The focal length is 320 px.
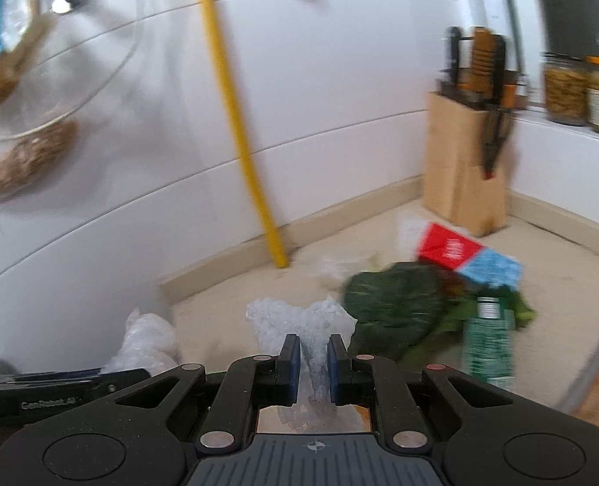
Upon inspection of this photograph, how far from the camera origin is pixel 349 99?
50.1cm

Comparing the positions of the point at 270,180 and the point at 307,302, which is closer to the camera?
the point at 307,302

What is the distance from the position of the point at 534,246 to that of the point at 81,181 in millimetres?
656

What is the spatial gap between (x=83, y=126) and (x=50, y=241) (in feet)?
0.562

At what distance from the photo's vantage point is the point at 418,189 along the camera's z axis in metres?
0.611

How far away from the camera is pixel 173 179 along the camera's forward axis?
0.434 m

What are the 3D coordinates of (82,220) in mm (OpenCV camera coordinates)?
(-310, -38, 391)

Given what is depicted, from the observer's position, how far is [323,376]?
0.129 meters

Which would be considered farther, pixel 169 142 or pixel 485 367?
pixel 169 142

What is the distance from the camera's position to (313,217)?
1.772 feet

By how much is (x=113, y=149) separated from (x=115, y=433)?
1.402 feet

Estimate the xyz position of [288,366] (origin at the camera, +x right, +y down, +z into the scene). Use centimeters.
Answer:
(-0.4, 3.8, 9.5)

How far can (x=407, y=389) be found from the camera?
7.1 centimetres

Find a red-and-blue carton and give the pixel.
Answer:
[461, 252]

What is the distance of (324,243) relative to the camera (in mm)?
538

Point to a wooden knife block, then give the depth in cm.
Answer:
[465,182], 43.3 cm

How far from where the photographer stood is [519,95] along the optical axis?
47.1cm

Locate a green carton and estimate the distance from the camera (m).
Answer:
(489, 344), 0.223 m

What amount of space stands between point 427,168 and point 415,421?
0.529 meters

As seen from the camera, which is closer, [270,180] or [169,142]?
[169,142]
